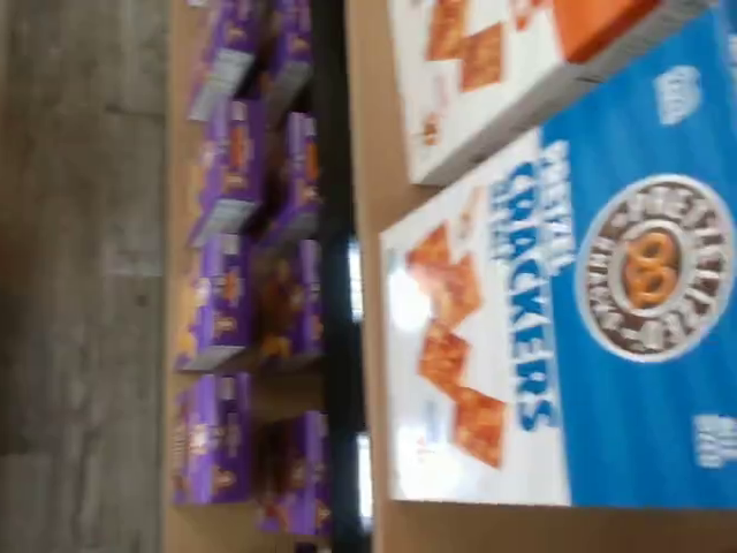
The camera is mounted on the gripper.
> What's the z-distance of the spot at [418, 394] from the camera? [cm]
33.0 cm
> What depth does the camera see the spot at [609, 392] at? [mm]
222 mm
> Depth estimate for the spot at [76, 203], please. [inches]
40.9 in
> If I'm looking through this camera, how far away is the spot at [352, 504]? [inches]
14.7 in
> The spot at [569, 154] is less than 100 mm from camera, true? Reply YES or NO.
NO
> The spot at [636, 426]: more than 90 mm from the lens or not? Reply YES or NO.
YES
